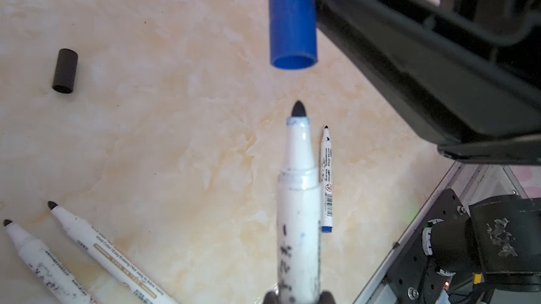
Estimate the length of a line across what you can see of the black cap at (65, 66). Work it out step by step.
True size ≈ 3.7 cm
Opposite edges: (62, 92), (68, 49)
Size in the image = √((68 - 62)² + (92 - 49)²) = 43 px
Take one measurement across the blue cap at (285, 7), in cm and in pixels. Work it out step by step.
True size ≈ 1.3 cm
Opposite edges: (269, 8), (314, 7)
Size in the image = √((314 - 269)² + (8 - 7)²) = 45 px
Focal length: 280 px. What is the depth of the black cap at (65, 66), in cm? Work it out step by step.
Depth = focal length · true size / size in the image = 280 · 3.7 / 43 = 24.1 cm
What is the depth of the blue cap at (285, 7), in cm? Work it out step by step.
Depth = focal length · true size / size in the image = 280 · 1.3 / 45 = 8.1 cm
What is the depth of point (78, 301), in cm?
19.6
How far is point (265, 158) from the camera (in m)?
0.317
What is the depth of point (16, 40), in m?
0.236
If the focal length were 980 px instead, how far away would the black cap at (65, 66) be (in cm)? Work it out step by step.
Depth = focal length · true size / size in the image = 980 · 3.7 / 43 = 84.3 cm
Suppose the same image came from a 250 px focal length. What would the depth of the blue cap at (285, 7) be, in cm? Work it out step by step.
Depth = focal length · true size / size in the image = 250 · 1.3 / 45 = 7.2 cm
